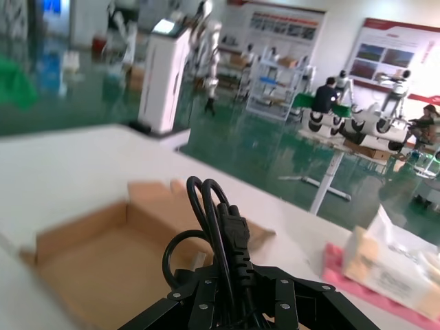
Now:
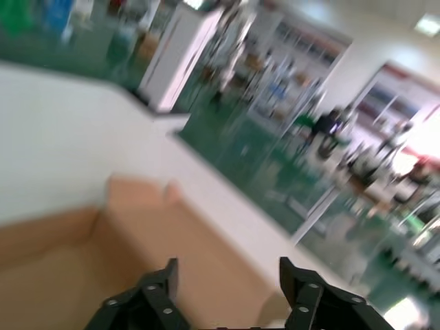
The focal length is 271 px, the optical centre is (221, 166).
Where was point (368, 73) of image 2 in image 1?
[351, 34]
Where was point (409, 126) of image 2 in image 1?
[408, 72]
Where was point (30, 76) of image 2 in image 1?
[56, 136]
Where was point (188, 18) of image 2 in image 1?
[162, 45]
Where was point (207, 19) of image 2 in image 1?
[179, 41]
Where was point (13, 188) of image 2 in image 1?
[73, 206]
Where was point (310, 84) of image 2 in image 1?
[298, 63]
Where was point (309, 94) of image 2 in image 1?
[300, 72]
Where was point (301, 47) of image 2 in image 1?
[279, 31]
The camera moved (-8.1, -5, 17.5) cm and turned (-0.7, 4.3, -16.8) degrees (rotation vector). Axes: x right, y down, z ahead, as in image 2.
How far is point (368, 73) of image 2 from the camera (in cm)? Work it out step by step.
In image 1: (351, 34)
Lens distortion: small
Without the rotation = (351, 34) rotated by (0.7, -4.3, 16.8) degrees = (359, 74)
Parallax in x = 359 - 368 = -9 px, too small to triangulate
Estimated depth ≈ 551.9 cm
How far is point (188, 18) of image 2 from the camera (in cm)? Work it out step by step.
In image 1: (162, 45)
Lens distortion: small
Without the rotation = (162, 45) rotated by (0.7, -4.3, 16.8) degrees = (179, 24)
Parallax in x = 179 - 188 = -9 px, too small to triangulate
Estimated depth ≈ 198.4 cm
